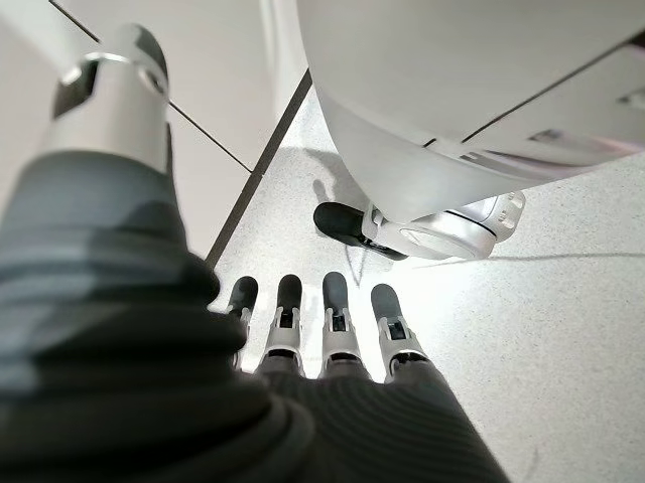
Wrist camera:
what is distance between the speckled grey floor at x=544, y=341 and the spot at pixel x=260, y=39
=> 26.0 in
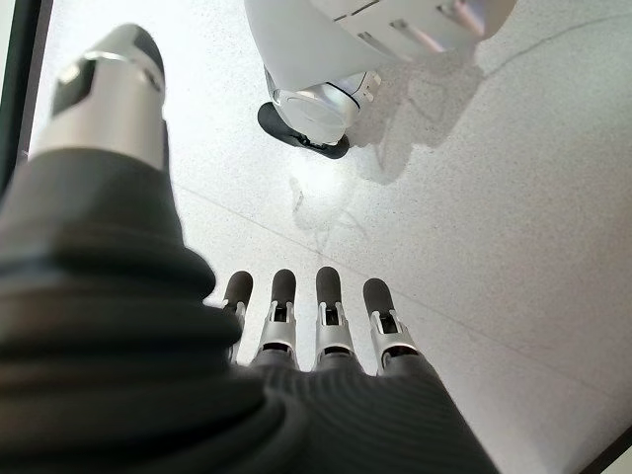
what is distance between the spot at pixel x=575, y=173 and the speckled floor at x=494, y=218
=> 7.0 in
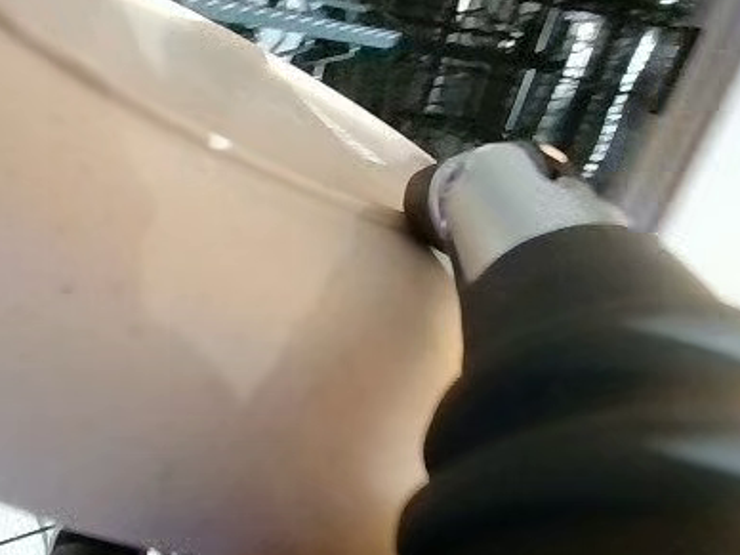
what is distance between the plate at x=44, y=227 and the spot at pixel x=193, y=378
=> 1.1 in
